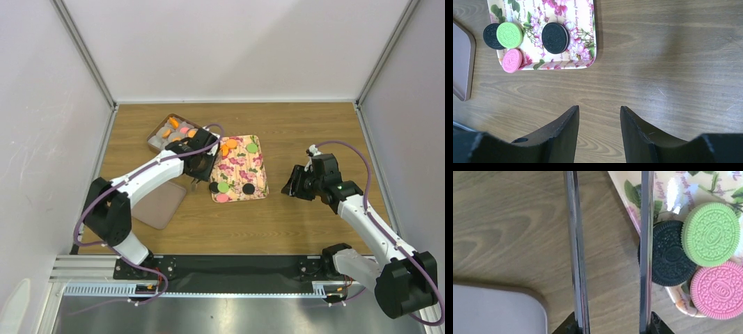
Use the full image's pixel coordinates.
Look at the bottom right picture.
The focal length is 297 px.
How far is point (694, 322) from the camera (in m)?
0.254
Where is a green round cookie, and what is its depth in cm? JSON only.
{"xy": [711, 234], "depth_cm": 20.2}
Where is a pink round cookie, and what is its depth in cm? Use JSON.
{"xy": [721, 289], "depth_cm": 22.0}
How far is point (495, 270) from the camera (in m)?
0.241
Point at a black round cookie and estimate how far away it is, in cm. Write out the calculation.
Pixel: (669, 253)
Edges: (673, 219), (673, 285)
Apparent size = 285 − 219 = 66 px
Actual size ≈ 4.5 cm
Distance = focal length × actual size / apparent size = 297 × 4.5 / 66 = 20.2 cm
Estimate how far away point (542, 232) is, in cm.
22.7
